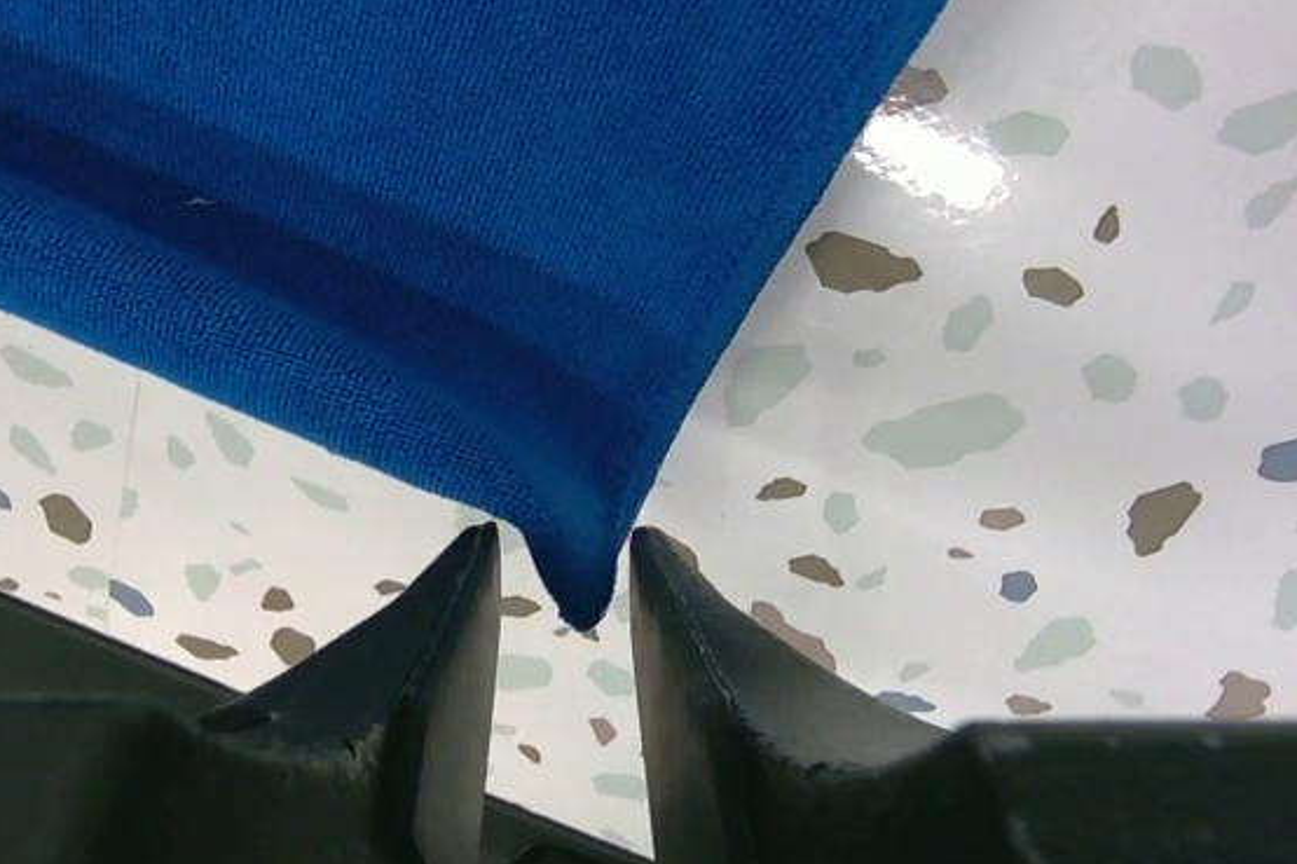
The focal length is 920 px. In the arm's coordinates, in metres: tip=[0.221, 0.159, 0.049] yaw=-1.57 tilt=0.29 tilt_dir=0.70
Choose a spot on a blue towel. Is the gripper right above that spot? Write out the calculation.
Blue towel: at (429, 160)
Spot straight below the gripper: (567, 532)
Offset right in the picture ~ -0.026 m
Offset up in the picture ~ 0.052 m
Picture right, in the arm's axes = (cos(yaw), sin(yaw)) = (cos(-1.57), sin(-1.57)) = (0.001, -1.000)
Picture up, in the arm's axes = (-sin(yaw), cos(yaw)) = (1.000, 0.001)
Move = offset right * picture right + offset up * picture up = -0.026 * (0.001, -1.000) + 0.052 * (1.000, 0.001) = (0.052, 0.026) m
Target = tip + move = (0.221, 0.159) + (0.052, 0.026) = (0.273, 0.185) m
Distance to move = sqrt(0.052**2 + 0.026**2) = 0.058 m
Lined up (within 0.02 m)? 0.058 >= 0.02, so no
